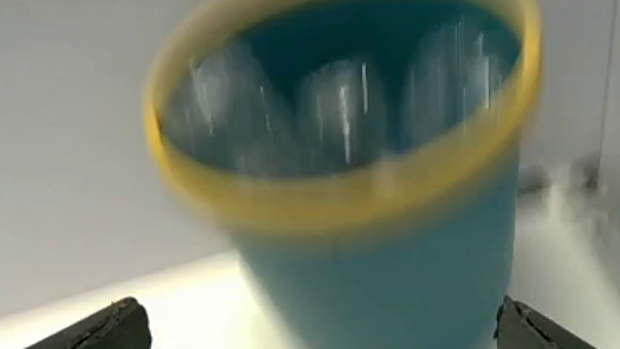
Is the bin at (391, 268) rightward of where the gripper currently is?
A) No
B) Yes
B) Yes
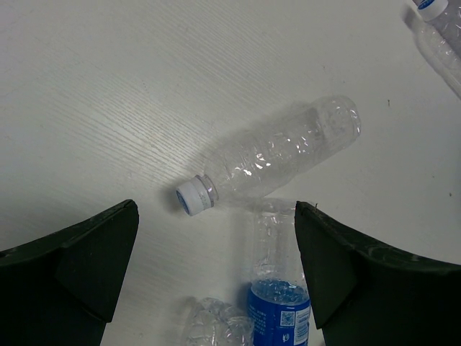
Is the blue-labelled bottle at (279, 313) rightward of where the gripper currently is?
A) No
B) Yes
B) Yes
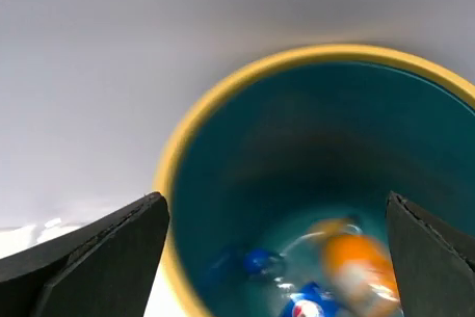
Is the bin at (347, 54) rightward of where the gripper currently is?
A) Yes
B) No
A) Yes
